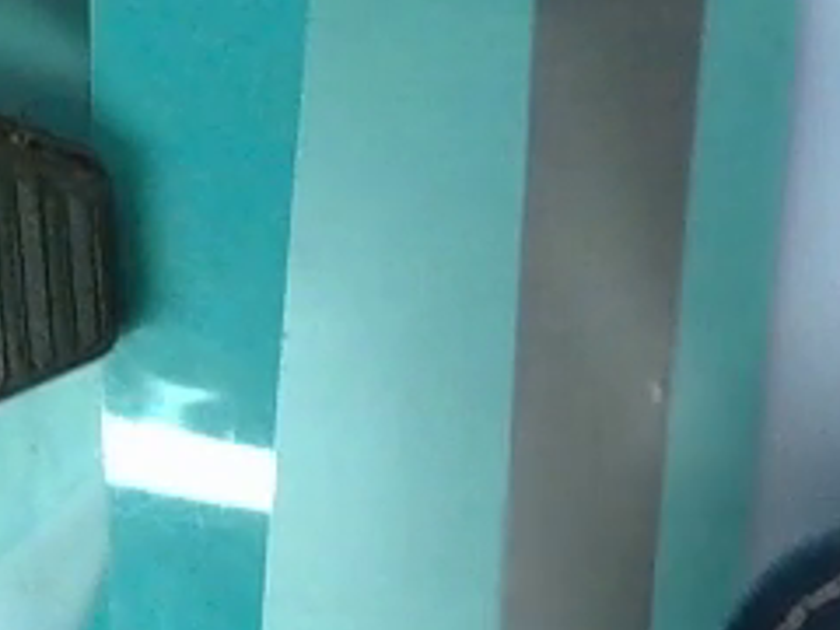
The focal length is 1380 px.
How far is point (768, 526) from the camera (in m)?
0.107
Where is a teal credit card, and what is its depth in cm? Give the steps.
Position in the image: (435, 376)
Opposite edges: (108, 415), (754, 458)
Span in pixels = sqrt((754 - 108)^2 + (458 - 415)^2) = 647 px
Physical span ≈ 5.5 cm
Depth = focal length * physical span / span in pixels = 1380 * 5.5 / 647 = 11.7 cm
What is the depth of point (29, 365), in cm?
10.7
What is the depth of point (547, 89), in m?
0.105
